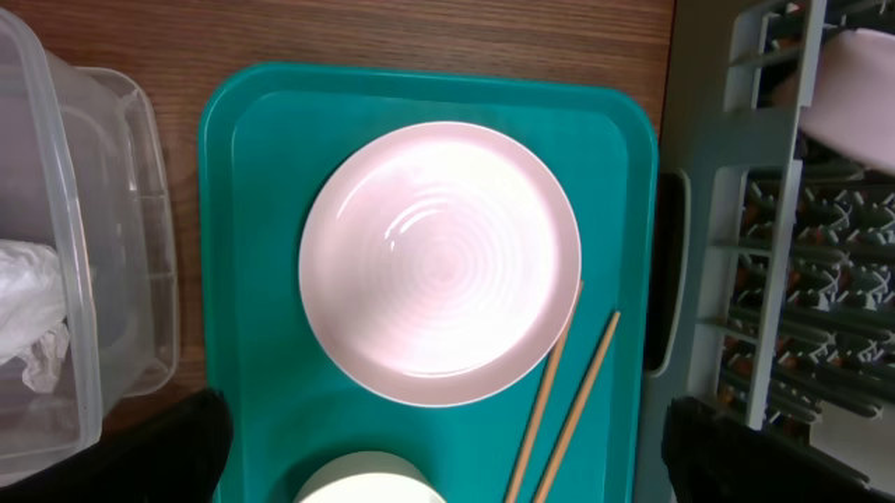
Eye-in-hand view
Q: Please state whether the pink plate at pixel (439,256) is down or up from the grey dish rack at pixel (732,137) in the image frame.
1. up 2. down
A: 2
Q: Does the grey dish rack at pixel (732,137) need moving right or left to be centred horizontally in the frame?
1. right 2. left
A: 2
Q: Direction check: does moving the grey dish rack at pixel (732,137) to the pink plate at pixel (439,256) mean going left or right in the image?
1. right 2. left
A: 2
